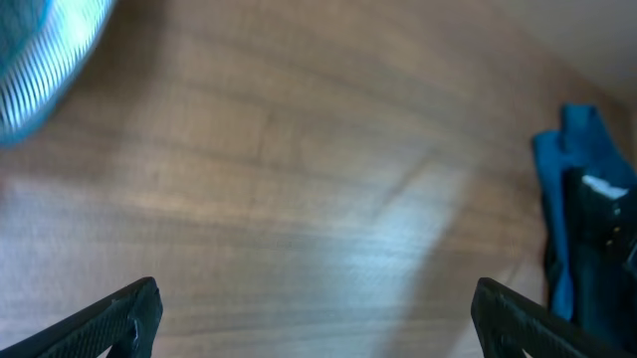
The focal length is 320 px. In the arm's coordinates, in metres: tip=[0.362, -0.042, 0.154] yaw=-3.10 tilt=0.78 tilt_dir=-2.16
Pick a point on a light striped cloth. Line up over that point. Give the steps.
Light striped cloth: pixel (41, 60)
Going straight down, the gripper lands at: (202, 253)
Gap right in the picture ≈ -0.091 m
Gap up in the picture ≈ 0.095 m
Picture right, in the arm's axes = (cos(yaw), sin(yaw)) = (cos(-3.10), sin(-3.10)) = (-0.999, -0.042)
Picture up, in the arm's axes = (-sin(yaw), cos(yaw)) = (0.042, -0.999)
Move = gap right · picture right + gap up · picture up = -0.091 · (-0.999, -0.042) + 0.095 · (0.042, -0.999) = (0.095, -0.091) m
New position = tip + move = (0.362, -0.042) + (0.095, -0.091) = (0.457, -0.133) m
Length of the move = √(0.095² + (-0.091)²) = 0.132 m
Already lined up (within 0.02 m)? 0.132 ≥ 0.02, so no
